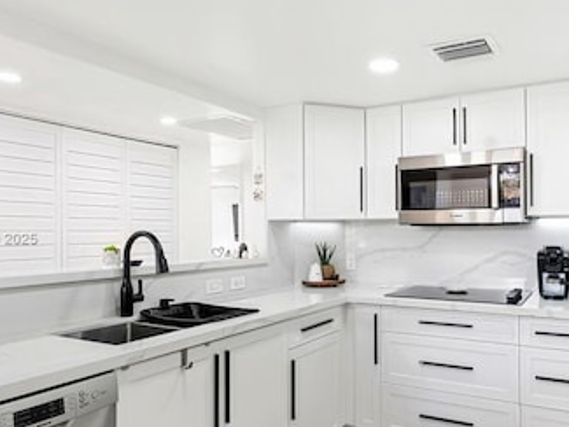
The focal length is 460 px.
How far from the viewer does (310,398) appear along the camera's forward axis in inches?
102

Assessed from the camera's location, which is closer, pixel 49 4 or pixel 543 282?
pixel 49 4

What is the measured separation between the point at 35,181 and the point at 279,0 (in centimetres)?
319

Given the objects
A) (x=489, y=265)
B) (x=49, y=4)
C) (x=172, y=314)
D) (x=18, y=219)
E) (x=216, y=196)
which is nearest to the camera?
(x=49, y=4)

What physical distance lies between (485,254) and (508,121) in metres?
0.91

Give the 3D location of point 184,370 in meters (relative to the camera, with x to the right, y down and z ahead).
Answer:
(-0.37, 0.63, 1.91)

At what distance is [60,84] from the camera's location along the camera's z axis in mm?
2942

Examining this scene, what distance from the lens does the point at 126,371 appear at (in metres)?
1.70

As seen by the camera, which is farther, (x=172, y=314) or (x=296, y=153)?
(x=296, y=153)

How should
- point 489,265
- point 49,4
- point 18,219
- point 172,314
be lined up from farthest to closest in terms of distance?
point 18,219 > point 489,265 > point 172,314 > point 49,4

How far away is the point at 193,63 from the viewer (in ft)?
8.53

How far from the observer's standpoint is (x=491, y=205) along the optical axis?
2606mm

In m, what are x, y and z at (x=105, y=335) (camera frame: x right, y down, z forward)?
(-0.78, 0.57, 2.29)

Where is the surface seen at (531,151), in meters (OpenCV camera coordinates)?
(1.49, -0.37, 2.56)

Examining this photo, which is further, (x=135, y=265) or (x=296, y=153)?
(x=296, y=153)

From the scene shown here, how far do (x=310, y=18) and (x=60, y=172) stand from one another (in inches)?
126

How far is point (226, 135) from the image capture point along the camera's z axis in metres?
4.27

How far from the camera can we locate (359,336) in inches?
112

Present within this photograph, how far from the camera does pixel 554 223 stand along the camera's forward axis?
271cm

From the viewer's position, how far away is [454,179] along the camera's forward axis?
9.11 ft

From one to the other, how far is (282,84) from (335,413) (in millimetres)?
2045

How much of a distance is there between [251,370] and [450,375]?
1152 mm

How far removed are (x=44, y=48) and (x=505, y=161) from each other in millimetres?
2342
